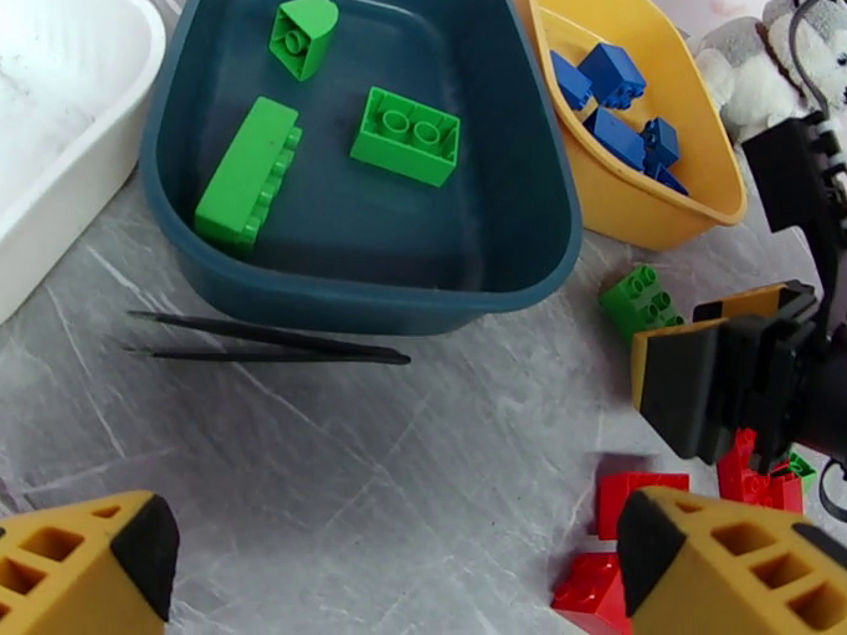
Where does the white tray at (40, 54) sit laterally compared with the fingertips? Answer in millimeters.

left: 194 millimeters

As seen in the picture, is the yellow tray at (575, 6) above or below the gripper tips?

above

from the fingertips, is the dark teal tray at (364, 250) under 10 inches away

yes

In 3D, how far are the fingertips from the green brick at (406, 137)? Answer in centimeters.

19.1 centimeters

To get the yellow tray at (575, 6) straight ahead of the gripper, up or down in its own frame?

up

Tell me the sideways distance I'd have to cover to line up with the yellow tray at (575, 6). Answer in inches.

right: 5.7 inches

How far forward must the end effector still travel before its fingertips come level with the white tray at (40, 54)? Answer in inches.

7.1 inches

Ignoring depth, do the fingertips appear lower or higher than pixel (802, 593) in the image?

higher

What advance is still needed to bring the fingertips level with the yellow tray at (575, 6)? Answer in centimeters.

38.0 centimeters

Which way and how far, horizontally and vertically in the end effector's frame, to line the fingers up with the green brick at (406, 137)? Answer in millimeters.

right: 1 millimeter / up: 27 millimeters

